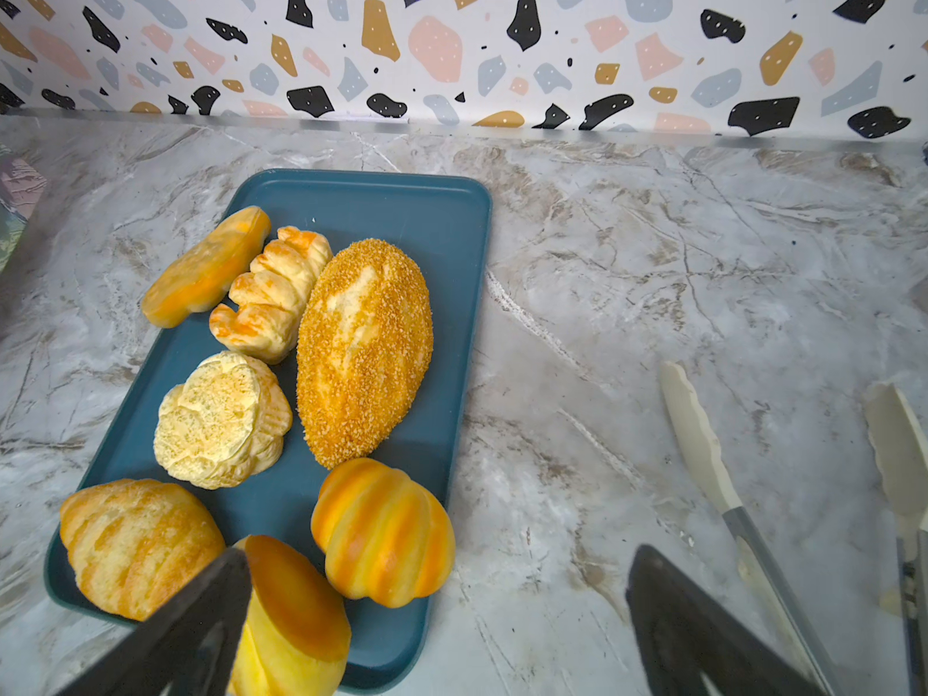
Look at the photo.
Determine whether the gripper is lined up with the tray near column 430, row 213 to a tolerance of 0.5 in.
nope
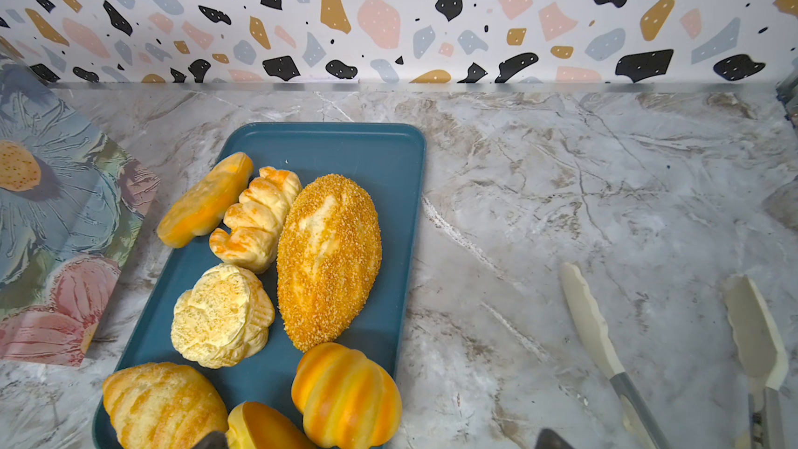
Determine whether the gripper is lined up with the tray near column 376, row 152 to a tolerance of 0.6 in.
nope
